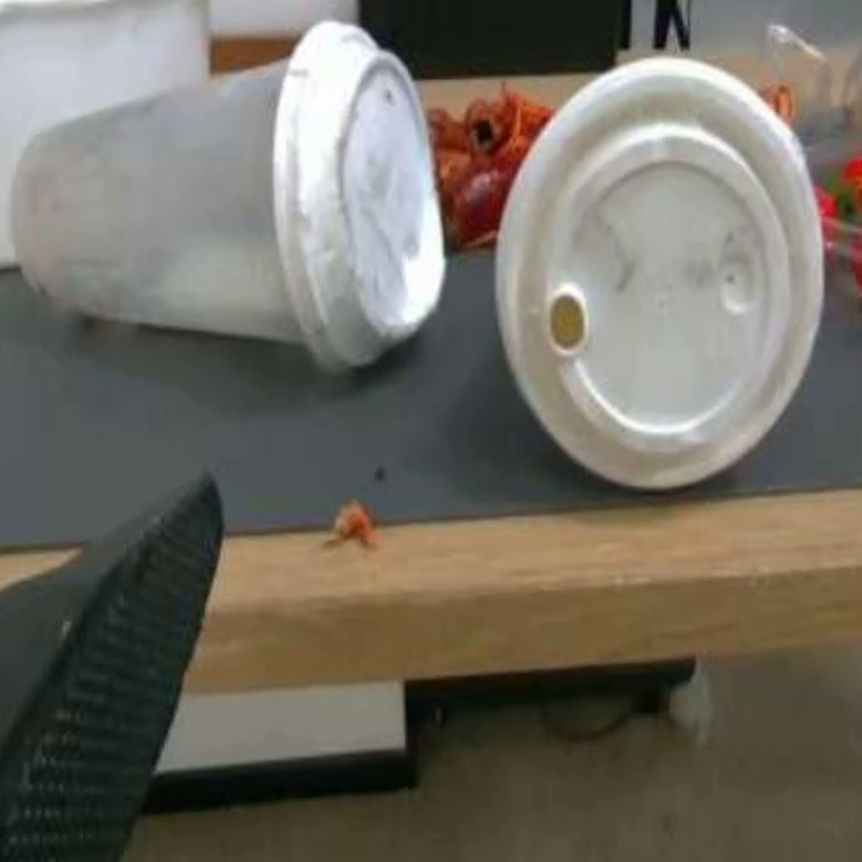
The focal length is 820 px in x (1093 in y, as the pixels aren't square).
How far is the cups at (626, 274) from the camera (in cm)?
22.0
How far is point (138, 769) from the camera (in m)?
0.097
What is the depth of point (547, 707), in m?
1.248
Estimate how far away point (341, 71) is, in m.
0.259
